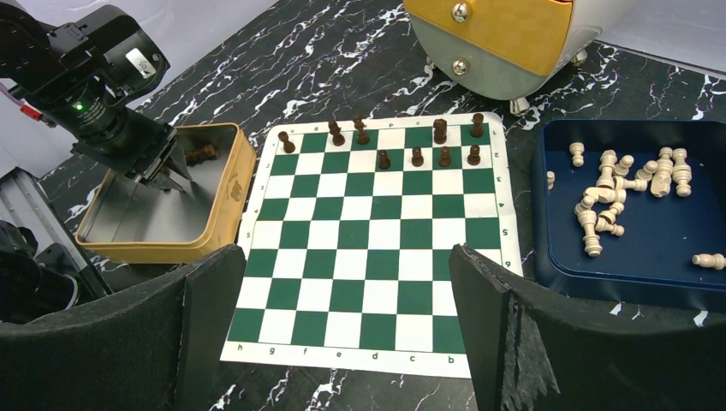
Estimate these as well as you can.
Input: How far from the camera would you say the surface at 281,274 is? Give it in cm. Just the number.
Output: 43.5
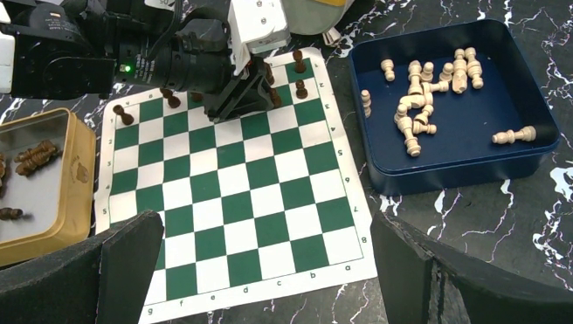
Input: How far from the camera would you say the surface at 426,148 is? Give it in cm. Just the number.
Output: 44.3
